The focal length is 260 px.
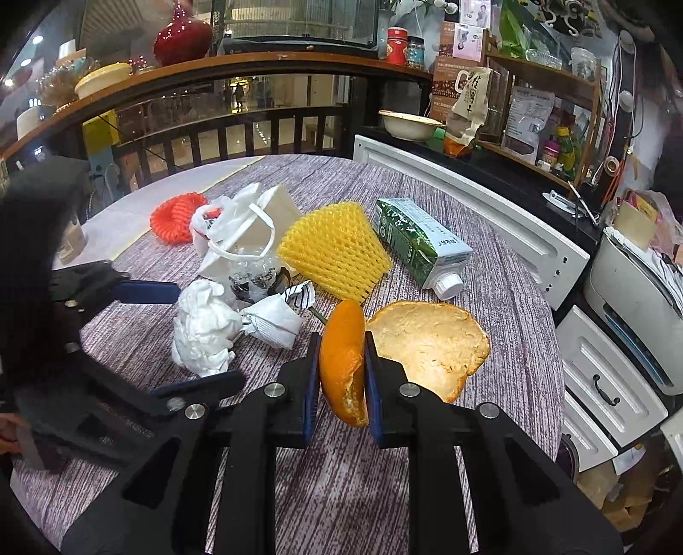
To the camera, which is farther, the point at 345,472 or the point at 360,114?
the point at 360,114

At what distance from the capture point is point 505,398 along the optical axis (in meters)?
0.159

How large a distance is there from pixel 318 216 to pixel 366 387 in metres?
0.164

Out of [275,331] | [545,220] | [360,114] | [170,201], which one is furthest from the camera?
[360,114]

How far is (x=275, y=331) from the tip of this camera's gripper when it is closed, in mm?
59

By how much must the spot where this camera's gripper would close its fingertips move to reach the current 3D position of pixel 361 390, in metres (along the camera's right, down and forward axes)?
(0.007, 0.011, -0.027)

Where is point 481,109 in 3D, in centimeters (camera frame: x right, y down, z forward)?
(32.5, -39.1, 46.1)

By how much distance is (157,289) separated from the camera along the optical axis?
6.45 inches

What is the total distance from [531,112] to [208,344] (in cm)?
83.4

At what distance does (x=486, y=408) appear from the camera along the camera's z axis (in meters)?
0.067

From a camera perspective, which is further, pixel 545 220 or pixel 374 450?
pixel 545 220

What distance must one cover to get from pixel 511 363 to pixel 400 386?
0.540ft

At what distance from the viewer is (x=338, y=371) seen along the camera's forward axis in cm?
9.9

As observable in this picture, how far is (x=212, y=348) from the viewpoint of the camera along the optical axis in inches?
5.53

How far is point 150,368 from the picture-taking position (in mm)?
160

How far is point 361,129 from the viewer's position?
79.7 centimetres

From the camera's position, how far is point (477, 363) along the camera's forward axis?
0.119 metres

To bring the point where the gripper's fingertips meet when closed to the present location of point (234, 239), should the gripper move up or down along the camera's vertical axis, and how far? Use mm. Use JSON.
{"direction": "up", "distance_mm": 66}

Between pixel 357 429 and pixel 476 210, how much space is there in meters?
0.549

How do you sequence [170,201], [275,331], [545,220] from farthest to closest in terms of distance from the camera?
[545,220]
[170,201]
[275,331]

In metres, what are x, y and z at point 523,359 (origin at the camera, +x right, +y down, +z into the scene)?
(0.161, 0.074, 0.186)

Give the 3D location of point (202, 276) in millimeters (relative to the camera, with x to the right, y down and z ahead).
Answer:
(-145, 0, 244)

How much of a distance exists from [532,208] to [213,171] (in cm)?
68.2

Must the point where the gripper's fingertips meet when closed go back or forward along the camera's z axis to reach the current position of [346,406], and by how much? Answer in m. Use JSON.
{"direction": "back", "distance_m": 0.029}

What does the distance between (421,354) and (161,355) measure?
0.637 ft

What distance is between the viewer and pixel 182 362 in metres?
0.151

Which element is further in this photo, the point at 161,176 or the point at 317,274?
the point at 161,176
